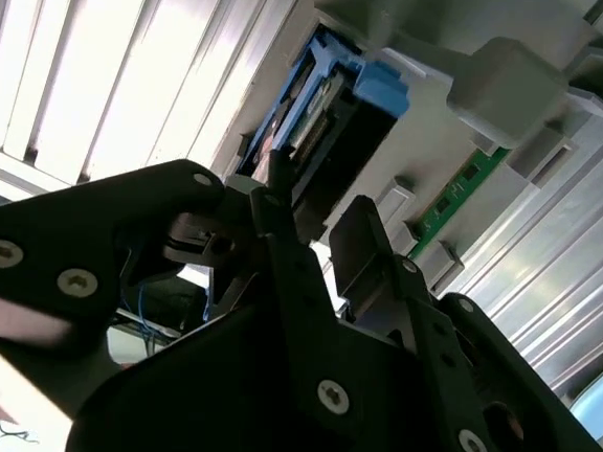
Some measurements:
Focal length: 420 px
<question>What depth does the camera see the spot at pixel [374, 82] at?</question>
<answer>I'd estimate 0.122 metres.</answer>
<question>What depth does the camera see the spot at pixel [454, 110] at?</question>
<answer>I'd estimate 0.148 metres.</answer>
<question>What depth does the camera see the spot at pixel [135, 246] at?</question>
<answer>I'd estimate 0.092 metres.</answer>
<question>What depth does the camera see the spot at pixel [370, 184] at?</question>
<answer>I'd estimate 0.303 metres.</answer>
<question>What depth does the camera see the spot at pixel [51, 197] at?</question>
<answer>I'd estimate 0.076 metres.</answer>
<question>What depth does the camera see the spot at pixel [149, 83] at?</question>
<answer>I'd estimate 0.273 metres.</answer>
